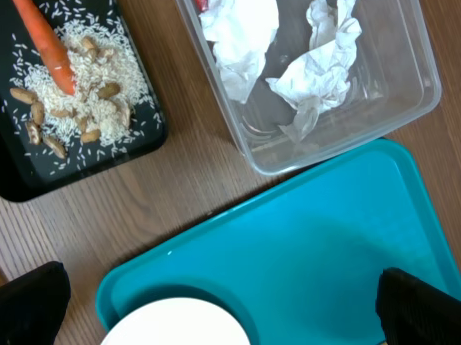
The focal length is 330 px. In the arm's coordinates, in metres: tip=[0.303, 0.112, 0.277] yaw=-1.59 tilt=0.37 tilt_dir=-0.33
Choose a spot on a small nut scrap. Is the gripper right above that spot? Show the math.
Small nut scrap: at (50, 141)
Spot straight below the gripper: (194, 168)
Error right in the image ≈ -0.156 m
Error up in the image ≈ 0.031 m
Image right, in the arm's axes = (cos(yaw), sin(yaw)) = (cos(-1.59), sin(-1.59)) = (-0.019, -1.000)
Image up, in the arm's axes = (-sin(yaw), cos(yaw)) = (1.000, -0.019)
Move = error right × image right + error up × image up = -0.156 × (-0.019, -1.000) + 0.031 × (1.000, -0.019) = (0.034, 0.155) m
Target = tip + move = (0.303, 0.112) + (0.034, 0.155) = (0.337, 0.267) m
Distance to move = √(0.034² + 0.155²) = 0.159 m
Lined up (within 0.02 m)? 0.159 ≥ 0.02, so no
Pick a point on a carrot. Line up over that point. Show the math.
Carrot: at (48, 44)
Spot straight below the gripper: (194, 168)
Error right in the image ≈ -0.146 m
Error up in the image ≈ 0.128 m
Image right, in the arm's axes = (cos(yaw), sin(yaw)) = (cos(-1.59), sin(-1.59)) = (-0.019, -1.000)
Image up, in the arm's axes = (-sin(yaw), cos(yaw)) = (1.000, -0.019)
Move = error right × image right + error up × image up = -0.146 × (-0.019, -1.000) + 0.128 × (1.000, -0.019) = (0.131, 0.144) m
Target = tip + move = (0.303, 0.112) + (0.131, 0.144) = (0.434, 0.256) m
Distance to move = √(0.131² + 0.144²) = 0.195 m
Lined up to begin with (within 0.02 m)? 0.195 ≥ 0.02, so no
